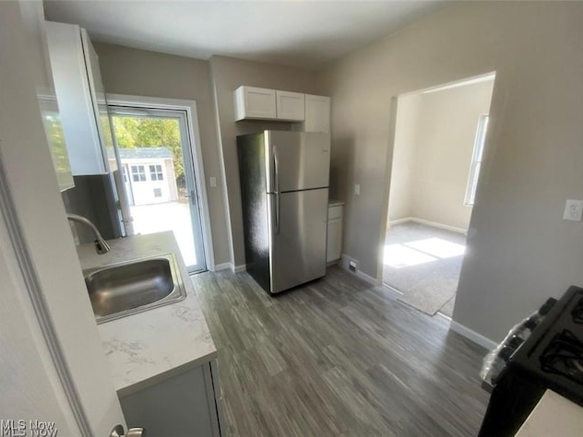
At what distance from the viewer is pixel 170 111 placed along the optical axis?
262 centimetres

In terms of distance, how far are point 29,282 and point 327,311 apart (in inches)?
90.5

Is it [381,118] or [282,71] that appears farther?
[282,71]

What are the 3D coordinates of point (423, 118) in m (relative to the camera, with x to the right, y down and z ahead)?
(2.63, -1.99, 4.76)

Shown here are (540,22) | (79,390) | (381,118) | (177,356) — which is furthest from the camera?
(381,118)

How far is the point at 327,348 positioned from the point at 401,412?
61 centimetres

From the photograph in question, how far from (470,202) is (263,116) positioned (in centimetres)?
405

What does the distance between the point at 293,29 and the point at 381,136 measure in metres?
1.24

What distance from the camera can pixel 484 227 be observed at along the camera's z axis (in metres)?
1.76

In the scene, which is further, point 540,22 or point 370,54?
point 370,54

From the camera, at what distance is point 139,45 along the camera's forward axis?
221 cm

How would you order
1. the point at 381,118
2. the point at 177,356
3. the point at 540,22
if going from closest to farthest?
the point at 177,356 < the point at 540,22 < the point at 381,118

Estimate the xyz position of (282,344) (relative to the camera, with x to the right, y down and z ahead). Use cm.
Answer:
(-7, 102, 195)

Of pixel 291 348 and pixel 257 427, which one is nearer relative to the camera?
pixel 257 427

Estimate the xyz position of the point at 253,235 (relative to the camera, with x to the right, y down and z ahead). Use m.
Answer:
(-0.44, 0.20, 2.78)

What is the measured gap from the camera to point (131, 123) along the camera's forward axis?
8.17ft

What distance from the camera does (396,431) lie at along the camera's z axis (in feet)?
4.36

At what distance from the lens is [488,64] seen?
1.61 meters

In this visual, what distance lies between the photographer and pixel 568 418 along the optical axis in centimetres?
63

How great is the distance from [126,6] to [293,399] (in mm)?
2846

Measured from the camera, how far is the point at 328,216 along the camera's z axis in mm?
2918

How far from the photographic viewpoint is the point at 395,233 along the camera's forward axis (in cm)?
455

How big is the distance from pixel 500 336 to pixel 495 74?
6.11ft
